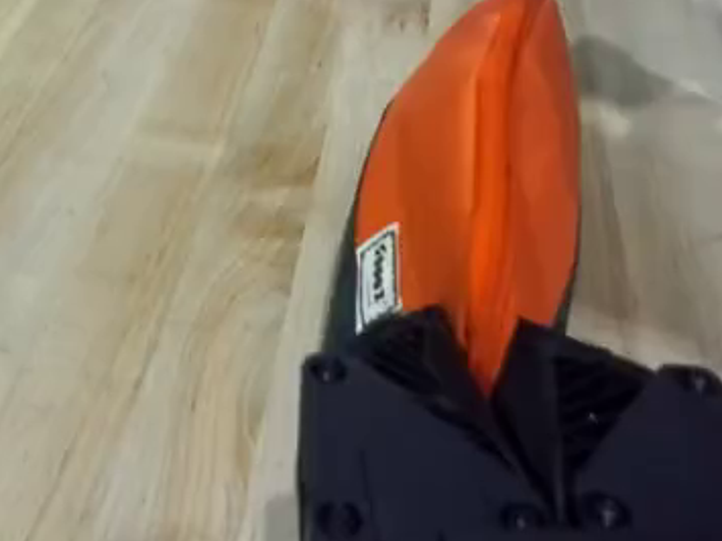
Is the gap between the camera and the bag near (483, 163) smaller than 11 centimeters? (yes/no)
no

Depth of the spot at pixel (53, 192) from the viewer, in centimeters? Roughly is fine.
32 centimeters or so.

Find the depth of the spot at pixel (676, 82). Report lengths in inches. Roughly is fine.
Maybe 17 inches.

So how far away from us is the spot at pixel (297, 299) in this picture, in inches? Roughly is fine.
Around 12 inches.

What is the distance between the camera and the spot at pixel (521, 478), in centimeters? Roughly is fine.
14 centimeters.

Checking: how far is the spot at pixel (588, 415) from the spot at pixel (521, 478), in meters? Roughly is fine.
It's about 0.03 meters.

